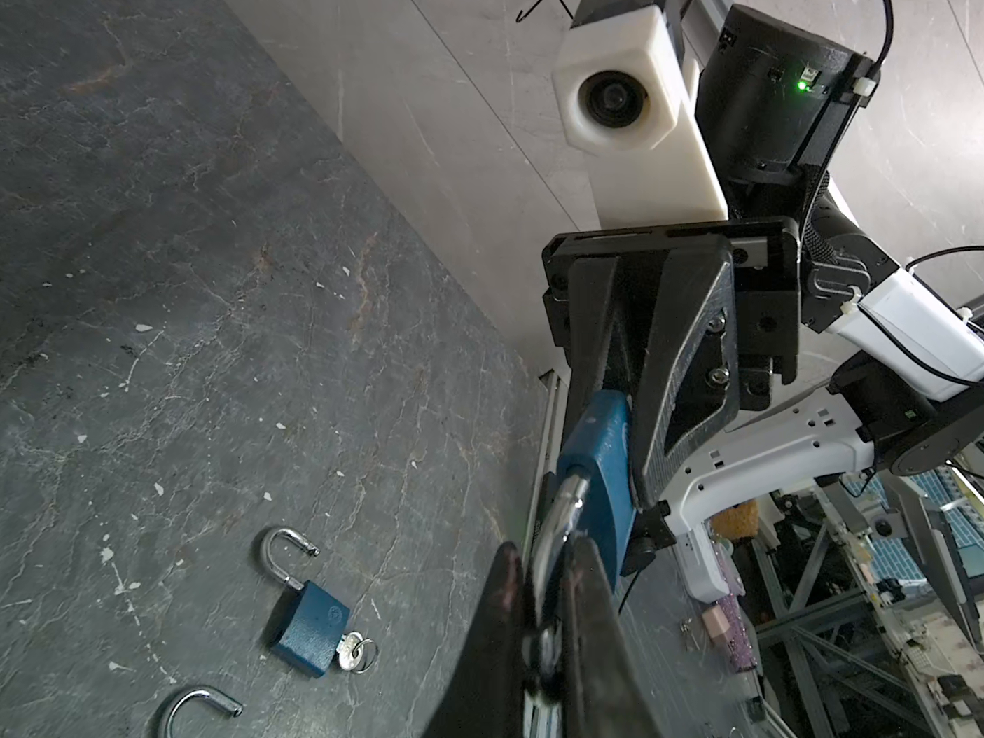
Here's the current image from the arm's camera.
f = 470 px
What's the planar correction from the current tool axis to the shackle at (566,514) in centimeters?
Right: 0.5 centimetres, up: 0.8 centimetres.
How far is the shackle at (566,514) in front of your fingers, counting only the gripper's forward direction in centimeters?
Approximately 0.7 centimetres.
